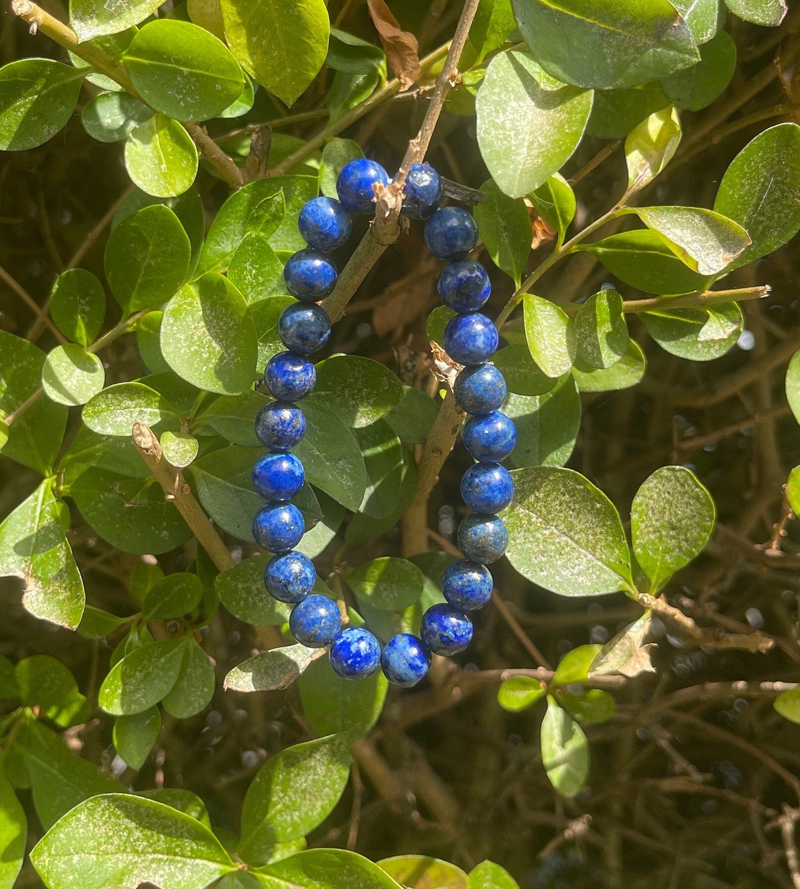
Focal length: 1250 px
Along the camera's viewing axis, the dark navy bead located at (x=315, y=621) is 0.190 metres out.
The distance from the dark navy bead located at (x=315, y=621) to the bright blue bead located at (x=360, y=185) is 0.066 metres.
The real width of the green leaf located at (x=527, y=123) is roughly 0.016 metres.
The camera depth at the bright blue bead located at (x=360, y=185) is 0.183 metres.
